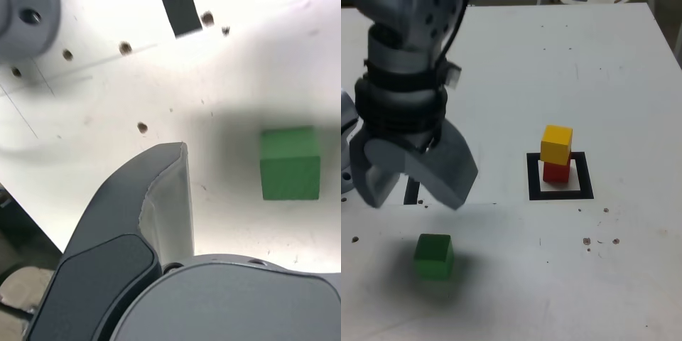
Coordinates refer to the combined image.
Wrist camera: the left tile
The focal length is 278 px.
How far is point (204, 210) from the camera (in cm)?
29.3
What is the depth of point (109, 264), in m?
0.07
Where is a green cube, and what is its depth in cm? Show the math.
Location: (290, 163)
Opposite edges: (260, 163), (320, 163)
Size in pixels = 320 - 260 = 60 px
Real size: about 3.7 cm
Depth = focal length * real size / size in pixels = 278 * 3.7 / 60 = 17.1 cm
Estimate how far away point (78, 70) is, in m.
0.23
